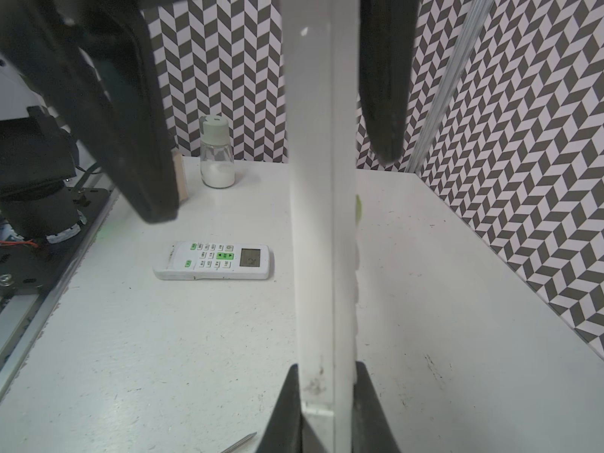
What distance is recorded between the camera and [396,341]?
0.310 m

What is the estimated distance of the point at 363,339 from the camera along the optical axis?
30.7 cm

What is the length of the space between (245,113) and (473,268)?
1.944 feet

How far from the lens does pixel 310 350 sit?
6.0cm

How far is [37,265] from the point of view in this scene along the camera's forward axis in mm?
332

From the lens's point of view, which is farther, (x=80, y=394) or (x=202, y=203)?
(x=202, y=203)

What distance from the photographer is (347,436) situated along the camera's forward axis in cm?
6.4

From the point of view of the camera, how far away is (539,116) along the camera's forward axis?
446 millimetres

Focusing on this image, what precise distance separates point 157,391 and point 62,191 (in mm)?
279

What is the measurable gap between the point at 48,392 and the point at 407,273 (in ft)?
1.473

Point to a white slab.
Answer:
(324, 235)

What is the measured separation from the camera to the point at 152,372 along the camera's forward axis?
0.255m

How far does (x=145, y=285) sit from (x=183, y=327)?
8.5 cm

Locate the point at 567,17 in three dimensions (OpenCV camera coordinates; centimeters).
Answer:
(45.0, -33.5, 41.2)

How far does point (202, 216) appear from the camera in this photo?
1.530 feet

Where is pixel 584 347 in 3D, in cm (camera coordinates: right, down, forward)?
(41.5, 16.6, 33.0)

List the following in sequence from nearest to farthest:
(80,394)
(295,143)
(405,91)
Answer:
(295,143), (405,91), (80,394)

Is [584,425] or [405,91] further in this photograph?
[584,425]
